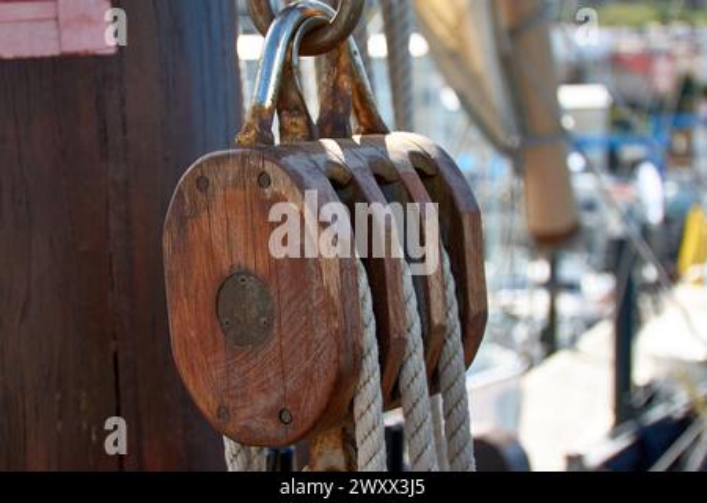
How far is the wooden pulley block seen at (373, 192) from where the picture was taken? Give it in feet. Round it. Digits only.
5

the depth at the thick twisted rope seen at (454, 382)? Give it in feet. Round it. Digits only.
5

Depth reading at the circular metal plate? Give it in feet. Round it. Digits only.
5

